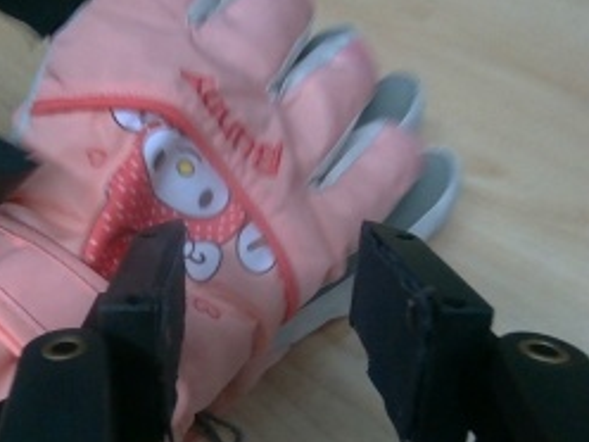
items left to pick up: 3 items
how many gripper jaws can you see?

two

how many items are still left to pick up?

there are 3 items left to pick up.

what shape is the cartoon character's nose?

a small yellow oval

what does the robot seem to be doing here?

it looks like the gripper is reaching down to pick up a pink glove.

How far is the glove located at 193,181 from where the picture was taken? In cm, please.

11.4 centimetres

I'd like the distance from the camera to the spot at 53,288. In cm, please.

9.0 centimetres

